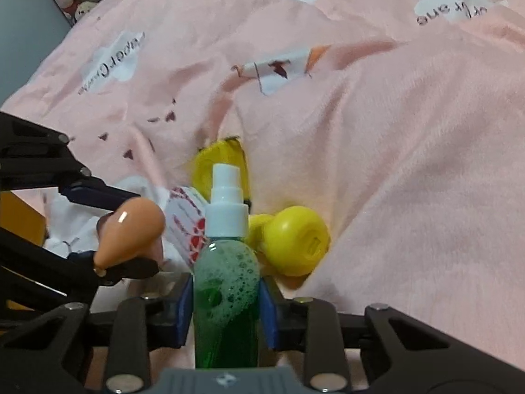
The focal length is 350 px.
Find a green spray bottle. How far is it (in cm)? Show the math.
Location: (226, 268)
Edges: (193, 266), (258, 266)
Span in pixels = 258 - 193 = 65 px
Real span ≈ 2.6 cm
Depth = focal length * real span / span in pixels = 350 * 2.6 / 65 = 14.0 cm
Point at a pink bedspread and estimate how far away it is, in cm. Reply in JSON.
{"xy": [404, 73], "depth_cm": 16.6}
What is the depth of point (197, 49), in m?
0.401
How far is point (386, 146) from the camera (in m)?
0.160
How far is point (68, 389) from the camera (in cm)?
5.1
